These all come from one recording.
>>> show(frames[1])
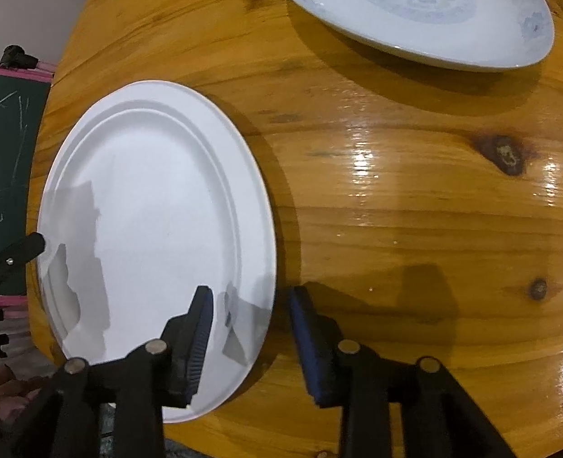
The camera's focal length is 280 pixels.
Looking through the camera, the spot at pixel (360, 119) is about 12 centimeters away.
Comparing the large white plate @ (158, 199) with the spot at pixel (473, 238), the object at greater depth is the large white plate @ (158, 199).
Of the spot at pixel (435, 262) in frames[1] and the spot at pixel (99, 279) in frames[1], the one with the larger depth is the spot at pixel (99, 279) in frames[1].
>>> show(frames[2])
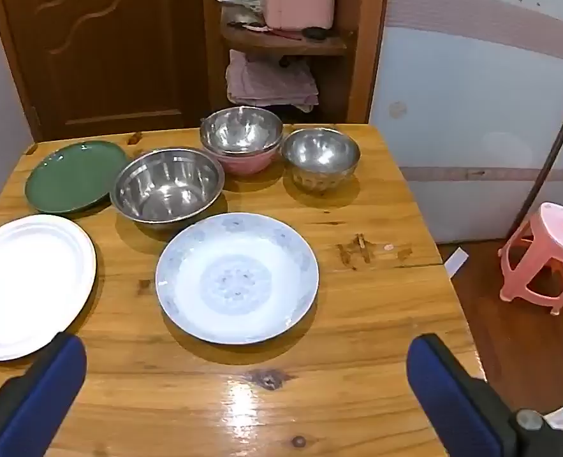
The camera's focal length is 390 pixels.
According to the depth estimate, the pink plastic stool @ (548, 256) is 106 centimeters from the camera.
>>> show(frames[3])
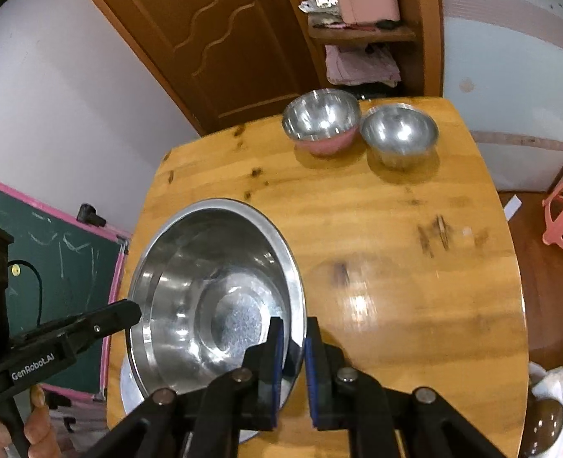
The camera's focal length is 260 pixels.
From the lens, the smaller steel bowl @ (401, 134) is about 33 centimeters away.
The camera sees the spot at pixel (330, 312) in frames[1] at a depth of 13 centimeters.
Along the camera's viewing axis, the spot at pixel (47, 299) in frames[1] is 17 centimeters out.
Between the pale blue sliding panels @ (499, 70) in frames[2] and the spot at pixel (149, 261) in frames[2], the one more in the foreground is the spot at pixel (149, 261) in frames[2].
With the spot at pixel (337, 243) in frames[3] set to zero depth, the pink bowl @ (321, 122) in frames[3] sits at 7 centimeters.
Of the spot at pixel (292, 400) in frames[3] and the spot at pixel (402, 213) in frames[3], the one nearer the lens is the spot at pixel (292, 400) in frames[3].
